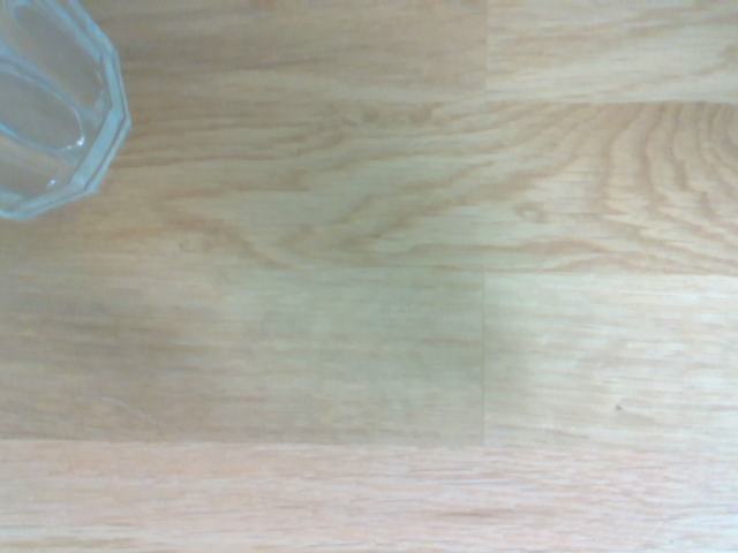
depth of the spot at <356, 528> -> The depth is 204mm.
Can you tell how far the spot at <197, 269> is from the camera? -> About 207mm.
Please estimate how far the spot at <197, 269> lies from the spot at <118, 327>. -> It comes to 29mm.
